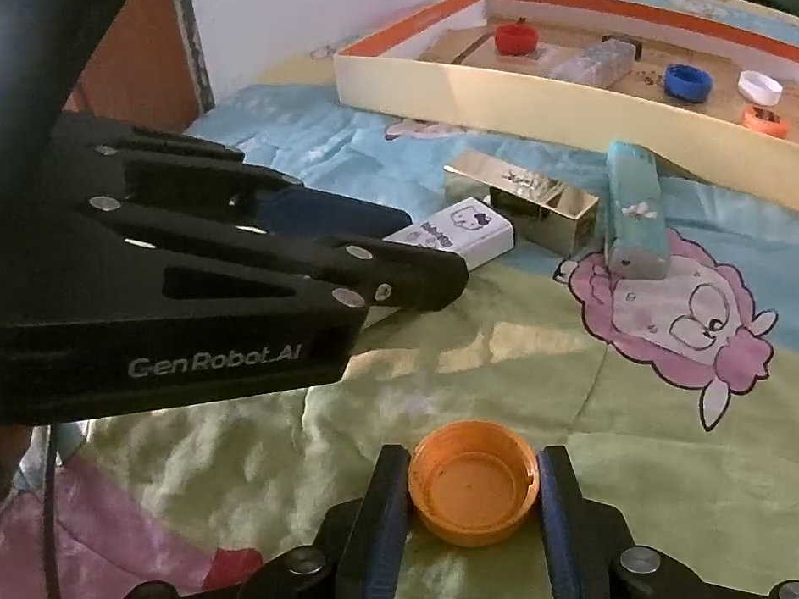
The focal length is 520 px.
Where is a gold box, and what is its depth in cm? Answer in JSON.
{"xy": [546, 209], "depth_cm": 18.1}
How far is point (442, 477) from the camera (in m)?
0.121
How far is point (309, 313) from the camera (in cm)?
8.9
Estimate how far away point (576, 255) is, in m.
0.186
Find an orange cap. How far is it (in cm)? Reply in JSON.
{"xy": [475, 477], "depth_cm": 12.0}
